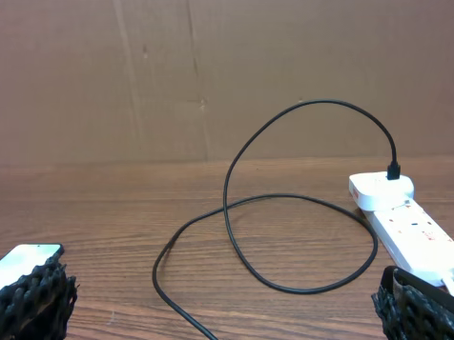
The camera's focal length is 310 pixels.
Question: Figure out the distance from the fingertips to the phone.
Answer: 426 millimetres

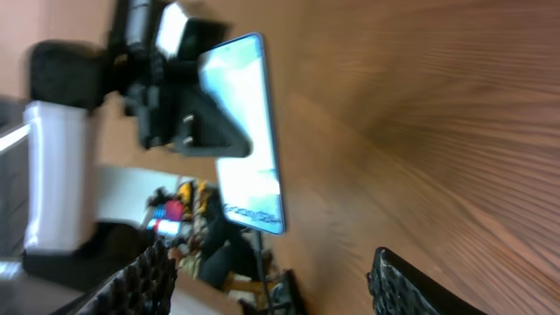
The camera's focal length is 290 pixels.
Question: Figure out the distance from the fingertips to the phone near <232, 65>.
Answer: 168 millimetres

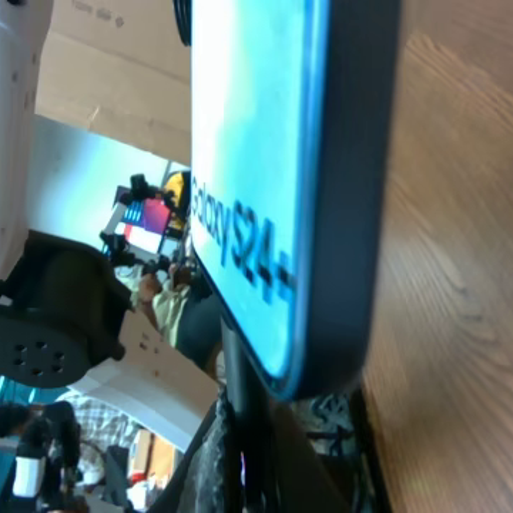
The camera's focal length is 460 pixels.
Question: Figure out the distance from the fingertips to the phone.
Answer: 68 millimetres

